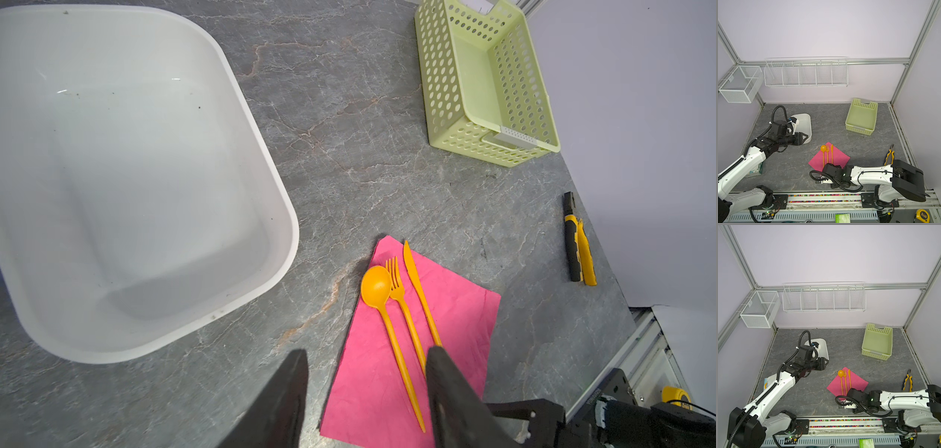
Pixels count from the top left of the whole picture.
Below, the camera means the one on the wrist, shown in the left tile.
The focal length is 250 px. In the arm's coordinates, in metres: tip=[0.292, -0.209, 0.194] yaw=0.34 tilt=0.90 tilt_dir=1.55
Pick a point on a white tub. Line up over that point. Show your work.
White tub: pixel (268, 165)
Going straight down, the gripper lands at: (284, 338)
Gap right in the image ≈ -0.038 m
Gap up in the image ≈ 0.132 m
Image right, in the arm's axes = (cos(yaw), sin(yaw)) = (cos(0.34), sin(0.34)) = (0.943, 0.333)
Image up, in the arm's axes = (-sin(yaw), cos(yaw)) = (-0.333, 0.943)
Move = gap right × image right + gap up × image up = -0.038 × (0.943, 0.333) + 0.132 × (-0.333, 0.943) = (-0.080, 0.112) m
Target = tip + move = (0.292, -0.209) + (-0.080, 0.112) = (0.212, -0.097) m
Distance to move = √((-0.080)² + 0.112²) = 0.138 m
Lined up to begin with (within 0.02 m)? 0.138 ≥ 0.02, so no
